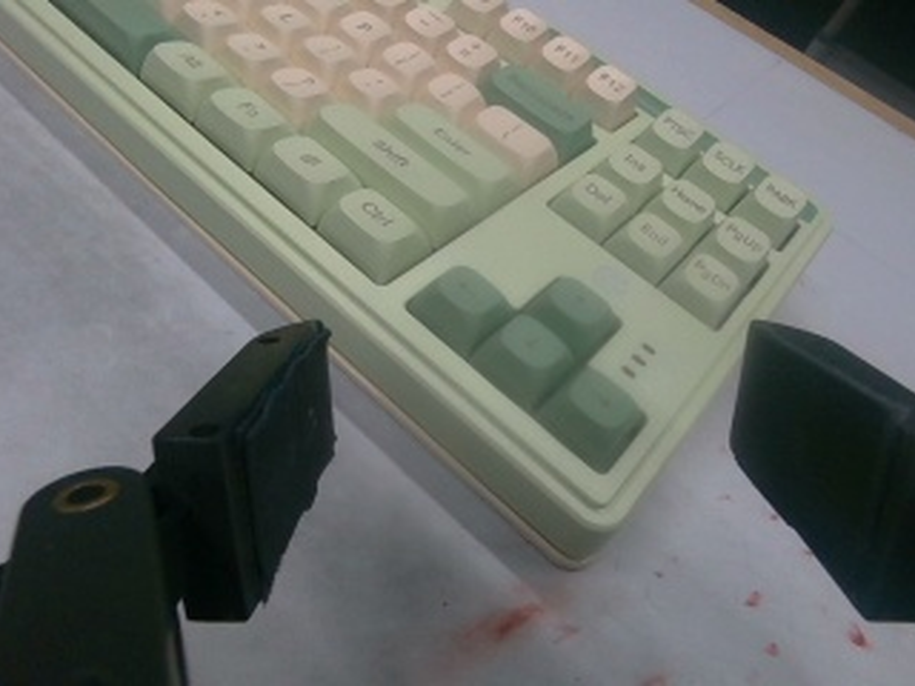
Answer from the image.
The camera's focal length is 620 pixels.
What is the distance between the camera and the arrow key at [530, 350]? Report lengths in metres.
Around 0.133 metres

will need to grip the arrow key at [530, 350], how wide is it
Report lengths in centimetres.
Around 1.6 centimetres

